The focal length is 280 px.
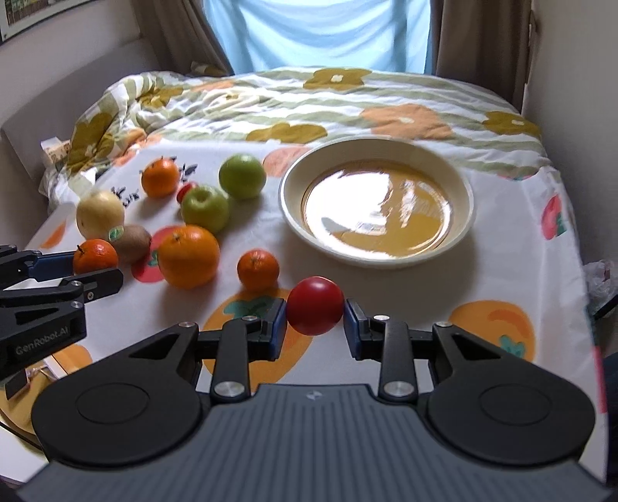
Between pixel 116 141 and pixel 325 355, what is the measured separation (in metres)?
1.142

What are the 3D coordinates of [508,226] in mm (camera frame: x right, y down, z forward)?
(218, -11, 267)

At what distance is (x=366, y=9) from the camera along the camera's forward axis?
1.151 meters

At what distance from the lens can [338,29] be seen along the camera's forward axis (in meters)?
1.276

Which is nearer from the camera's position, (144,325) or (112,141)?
(144,325)

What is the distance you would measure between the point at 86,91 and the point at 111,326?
1464mm

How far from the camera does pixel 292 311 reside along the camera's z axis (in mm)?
136

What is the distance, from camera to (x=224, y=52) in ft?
4.853

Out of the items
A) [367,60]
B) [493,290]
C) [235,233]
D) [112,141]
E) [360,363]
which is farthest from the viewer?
[367,60]

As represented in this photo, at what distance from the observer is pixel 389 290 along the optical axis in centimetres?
23.9

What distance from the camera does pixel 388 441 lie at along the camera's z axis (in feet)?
0.134

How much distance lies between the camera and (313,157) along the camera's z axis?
0.334 metres

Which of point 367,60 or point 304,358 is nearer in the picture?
point 304,358

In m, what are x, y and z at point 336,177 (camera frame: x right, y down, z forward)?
(0.028, -0.071, 0.338)

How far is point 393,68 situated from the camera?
4.464ft

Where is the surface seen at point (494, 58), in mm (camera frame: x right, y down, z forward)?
(886, -872, 988)

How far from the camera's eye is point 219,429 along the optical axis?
0.043 meters

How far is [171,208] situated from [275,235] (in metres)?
0.162

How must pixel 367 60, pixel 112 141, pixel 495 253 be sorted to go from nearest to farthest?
pixel 495 253 → pixel 112 141 → pixel 367 60

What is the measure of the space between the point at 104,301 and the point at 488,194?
470mm

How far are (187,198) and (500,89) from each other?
1.507 metres

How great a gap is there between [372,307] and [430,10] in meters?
1.515

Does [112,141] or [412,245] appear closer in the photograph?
[412,245]
